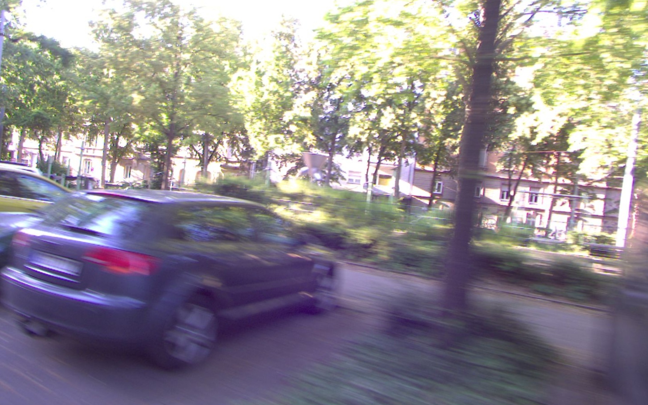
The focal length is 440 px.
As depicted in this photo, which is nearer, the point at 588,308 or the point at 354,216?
the point at 588,308

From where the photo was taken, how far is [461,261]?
425cm

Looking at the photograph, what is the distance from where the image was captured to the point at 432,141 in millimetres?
44509

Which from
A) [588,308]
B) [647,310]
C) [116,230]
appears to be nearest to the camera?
[647,310]

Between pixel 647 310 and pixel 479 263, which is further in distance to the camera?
pixel 479 263

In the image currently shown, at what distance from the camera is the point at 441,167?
46812 mm

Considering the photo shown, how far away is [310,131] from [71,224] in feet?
109

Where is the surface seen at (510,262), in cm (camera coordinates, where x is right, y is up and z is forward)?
(370, -117, 898)

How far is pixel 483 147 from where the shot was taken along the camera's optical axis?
13.9ft

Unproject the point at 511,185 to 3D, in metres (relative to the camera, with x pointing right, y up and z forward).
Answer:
(20.42, 1.73, 49.42)

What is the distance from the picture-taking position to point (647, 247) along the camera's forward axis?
294 centimetres

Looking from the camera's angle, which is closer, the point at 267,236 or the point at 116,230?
the point at 116,230

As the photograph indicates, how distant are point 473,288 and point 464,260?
28cm

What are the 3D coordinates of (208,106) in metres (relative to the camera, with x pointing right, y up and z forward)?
(-5.05, 4.03, 19.14)

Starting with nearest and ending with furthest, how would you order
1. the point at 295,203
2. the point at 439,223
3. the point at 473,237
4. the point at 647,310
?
the point at 647,310, the point at 473,237, the point at 439,223, the point at 295,203

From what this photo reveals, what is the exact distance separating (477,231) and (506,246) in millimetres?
6480

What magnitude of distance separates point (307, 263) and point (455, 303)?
5.91 ft

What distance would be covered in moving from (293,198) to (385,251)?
334 cm

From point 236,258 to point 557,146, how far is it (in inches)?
1390

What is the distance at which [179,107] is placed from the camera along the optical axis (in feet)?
61.5

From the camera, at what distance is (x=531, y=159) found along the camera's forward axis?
37.7 meters

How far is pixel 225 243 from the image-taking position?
4.43 meters

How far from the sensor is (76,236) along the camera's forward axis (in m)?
3.26
